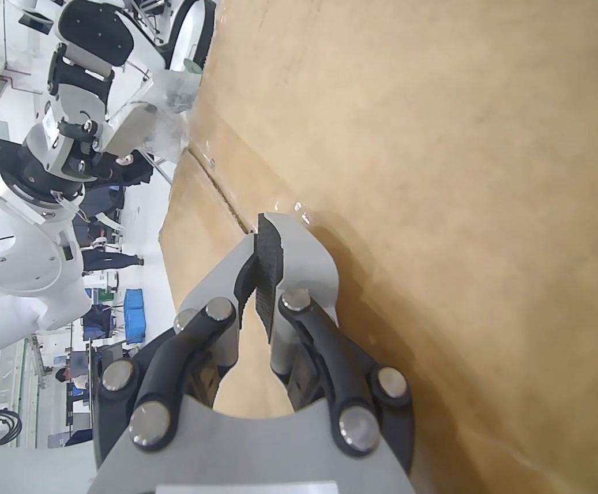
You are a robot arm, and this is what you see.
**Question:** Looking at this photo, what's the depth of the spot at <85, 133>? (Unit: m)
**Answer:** 0.17 m

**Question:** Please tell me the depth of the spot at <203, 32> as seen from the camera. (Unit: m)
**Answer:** 1.55 m

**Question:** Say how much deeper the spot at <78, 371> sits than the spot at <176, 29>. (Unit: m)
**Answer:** 1.32 m

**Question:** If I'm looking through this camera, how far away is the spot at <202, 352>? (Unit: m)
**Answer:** 0.07 m

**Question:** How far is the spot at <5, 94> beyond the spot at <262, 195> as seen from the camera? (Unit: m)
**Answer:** 3.99 m

